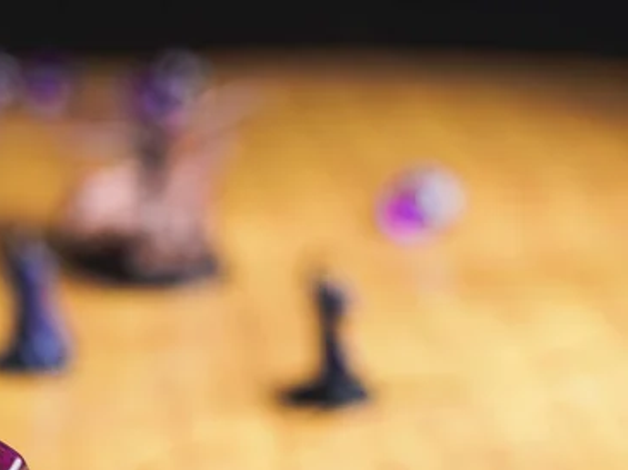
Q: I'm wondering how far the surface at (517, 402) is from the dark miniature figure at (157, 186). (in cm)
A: 12
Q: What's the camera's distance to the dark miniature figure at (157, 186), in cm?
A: 63
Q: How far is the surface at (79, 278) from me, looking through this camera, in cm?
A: 64
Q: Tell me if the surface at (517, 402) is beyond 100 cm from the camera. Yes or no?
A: No.
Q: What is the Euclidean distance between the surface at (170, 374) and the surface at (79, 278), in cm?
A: 8
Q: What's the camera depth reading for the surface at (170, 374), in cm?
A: 57
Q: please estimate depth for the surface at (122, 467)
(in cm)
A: 52
